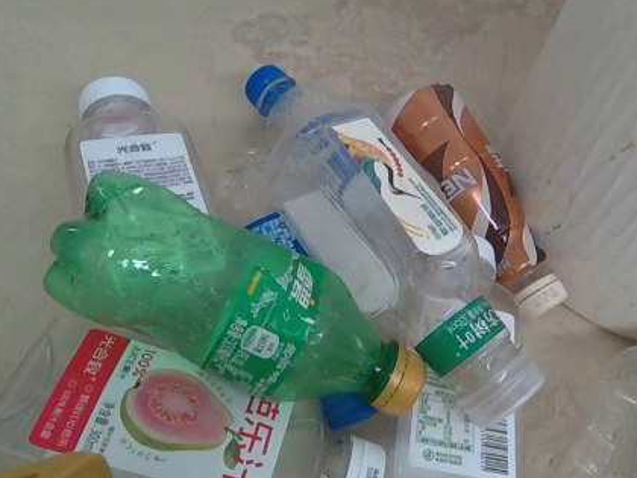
Which way, right or left, should you tell someone standing behind the camera and facing the same way to turn so the green bottle at x=222, y=299 is straight ahead?
=> Left
To make the centring error on the guava label at x=149, y=421 worse, should the camera be rotated left or right?
=> Right
From the wrist camera's view, if the gripper slides right, is it moving toward or away from the guava label at x=149, y=421?
=> Away from
If a horizontal line swept up the image from its bottom edge, which would it touch first, the green bottle at x=222, y=299 or the guava label at x=149, y=421?
=> The guava label
